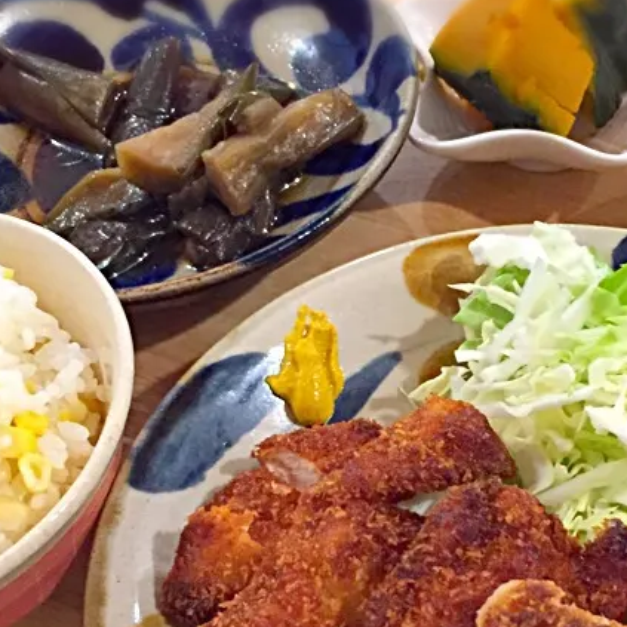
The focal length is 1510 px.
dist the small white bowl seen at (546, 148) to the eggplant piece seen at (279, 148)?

0.081 m

